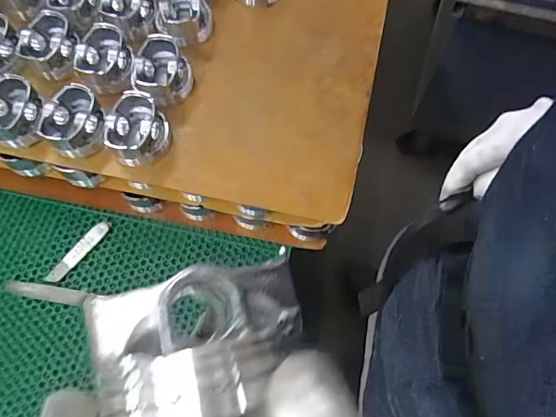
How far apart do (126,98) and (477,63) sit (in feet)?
3.008

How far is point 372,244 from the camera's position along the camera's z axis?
130.1cm

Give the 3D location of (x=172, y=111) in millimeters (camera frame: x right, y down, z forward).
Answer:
(-141, -130, 600)

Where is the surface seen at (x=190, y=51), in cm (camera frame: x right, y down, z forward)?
(-12.4, -22.3, 63.5)

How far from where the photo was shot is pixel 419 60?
1717mm

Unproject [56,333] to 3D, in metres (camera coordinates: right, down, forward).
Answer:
(-0.297, 0.167, 0.603)

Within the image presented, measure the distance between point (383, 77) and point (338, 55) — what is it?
116.2 centimetres

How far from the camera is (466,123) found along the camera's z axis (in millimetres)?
1264

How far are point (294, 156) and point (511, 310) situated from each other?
39.1 centimetres

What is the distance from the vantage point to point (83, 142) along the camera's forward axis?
0.569 m

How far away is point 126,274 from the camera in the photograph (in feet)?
2.073

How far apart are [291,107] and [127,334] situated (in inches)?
19.67

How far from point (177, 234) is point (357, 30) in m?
0.407

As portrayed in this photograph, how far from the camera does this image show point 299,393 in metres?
0.128

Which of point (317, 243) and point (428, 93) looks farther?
point (428, 93)

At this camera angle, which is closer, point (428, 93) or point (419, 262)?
point (419, 262)

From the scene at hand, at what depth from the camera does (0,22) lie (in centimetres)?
61.7

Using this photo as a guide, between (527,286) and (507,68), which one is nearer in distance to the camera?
(527,286)

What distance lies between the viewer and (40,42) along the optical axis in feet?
2.003

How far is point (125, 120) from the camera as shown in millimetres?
562

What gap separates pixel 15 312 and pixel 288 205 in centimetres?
40.2

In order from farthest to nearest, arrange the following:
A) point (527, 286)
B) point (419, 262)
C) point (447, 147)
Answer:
point (447, 147) → point (419, 262) → point (527, 286)

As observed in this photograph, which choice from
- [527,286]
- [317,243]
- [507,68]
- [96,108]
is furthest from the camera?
[507,68]
